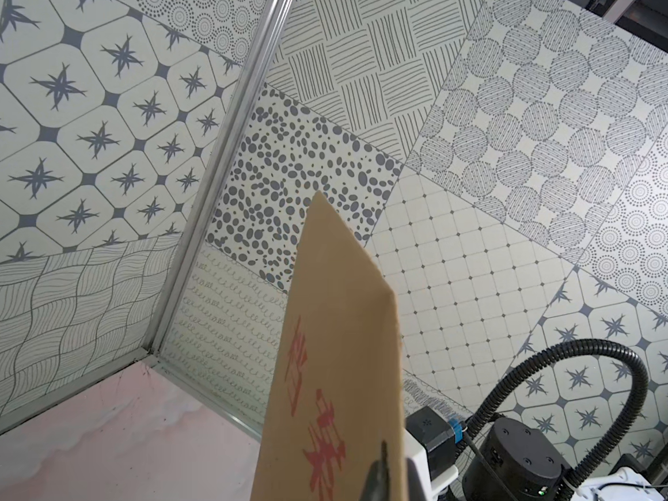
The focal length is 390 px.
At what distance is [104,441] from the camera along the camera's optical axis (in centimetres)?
69.9

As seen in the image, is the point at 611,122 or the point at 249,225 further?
the point at 249,225

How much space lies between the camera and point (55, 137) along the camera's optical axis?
21.40 inches

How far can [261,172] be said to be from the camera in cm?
82.8

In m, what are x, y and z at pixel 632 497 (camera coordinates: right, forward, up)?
(0.342, 0.389, -0.266)

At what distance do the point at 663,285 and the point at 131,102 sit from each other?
892mm

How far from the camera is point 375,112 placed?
28.49 inches

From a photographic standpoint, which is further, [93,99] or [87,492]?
[87,492]

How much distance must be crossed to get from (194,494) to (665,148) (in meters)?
0.944

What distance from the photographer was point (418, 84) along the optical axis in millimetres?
689

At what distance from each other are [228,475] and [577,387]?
0.664 meters

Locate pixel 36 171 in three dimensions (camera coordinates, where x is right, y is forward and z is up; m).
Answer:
(-0.359, 0.545, 0.090)

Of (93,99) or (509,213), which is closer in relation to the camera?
(93,99)

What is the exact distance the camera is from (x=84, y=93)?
54.8 cm

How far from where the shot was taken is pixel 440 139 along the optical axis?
0.686 metres

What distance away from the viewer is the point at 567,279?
64.3cm

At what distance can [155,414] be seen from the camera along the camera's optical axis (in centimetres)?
78.5

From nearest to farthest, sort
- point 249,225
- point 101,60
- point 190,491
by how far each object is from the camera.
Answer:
1. point 101,60
2. point 190,491
3. point 249,225

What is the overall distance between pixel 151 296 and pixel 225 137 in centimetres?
35.5

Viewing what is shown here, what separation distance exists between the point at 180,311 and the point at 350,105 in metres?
0.577

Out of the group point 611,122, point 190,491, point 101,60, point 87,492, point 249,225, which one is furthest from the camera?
point 249,225

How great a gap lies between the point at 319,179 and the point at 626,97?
54.9 cm

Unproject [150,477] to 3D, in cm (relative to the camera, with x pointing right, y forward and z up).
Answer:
(-29.1, 67.4, -34.8)
